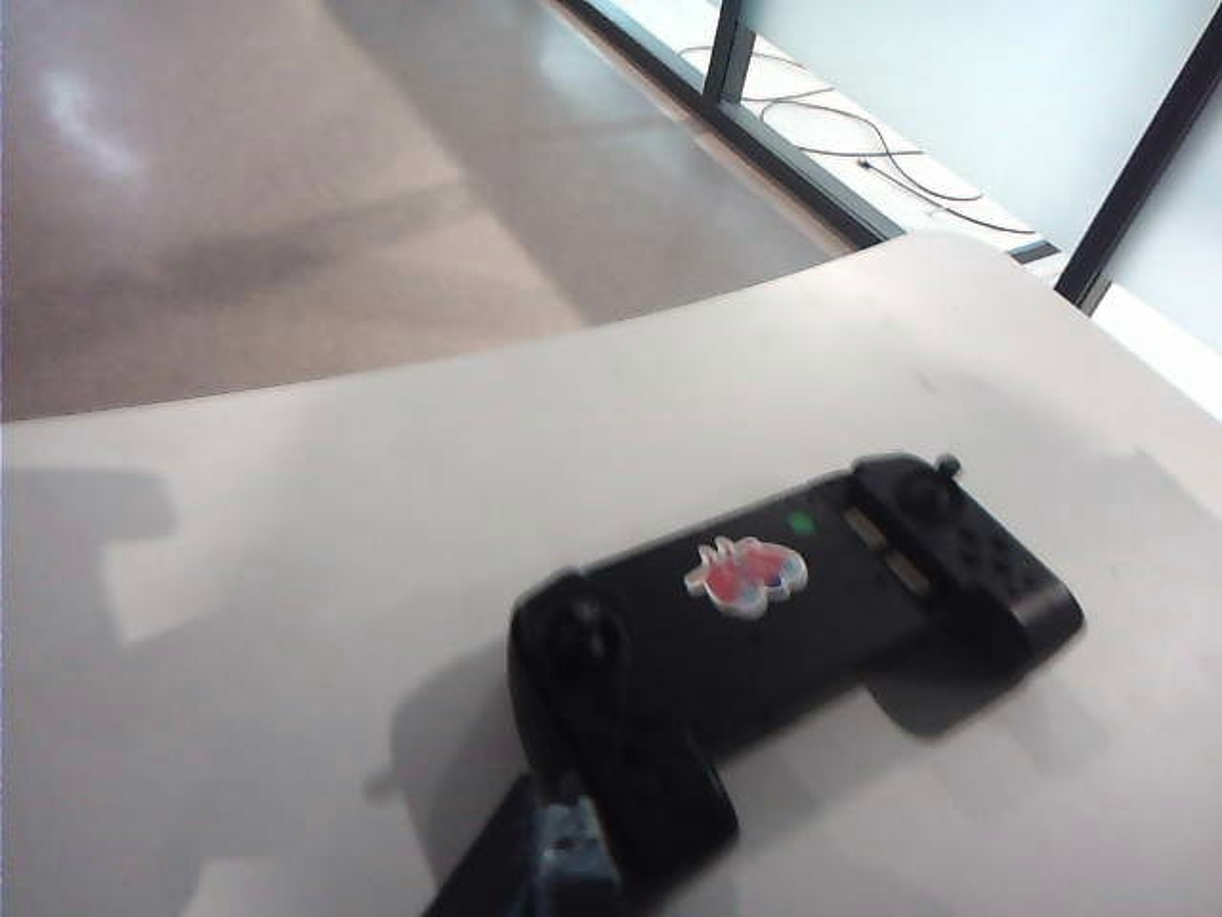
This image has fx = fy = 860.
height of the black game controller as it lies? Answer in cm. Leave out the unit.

4.1

